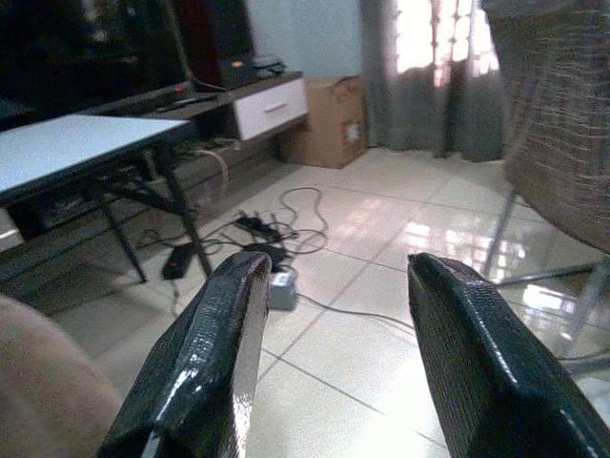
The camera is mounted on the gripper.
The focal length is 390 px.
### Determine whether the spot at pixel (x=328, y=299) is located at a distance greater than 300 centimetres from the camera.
no

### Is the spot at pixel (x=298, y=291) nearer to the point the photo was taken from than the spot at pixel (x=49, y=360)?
no

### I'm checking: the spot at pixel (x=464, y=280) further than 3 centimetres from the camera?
yes

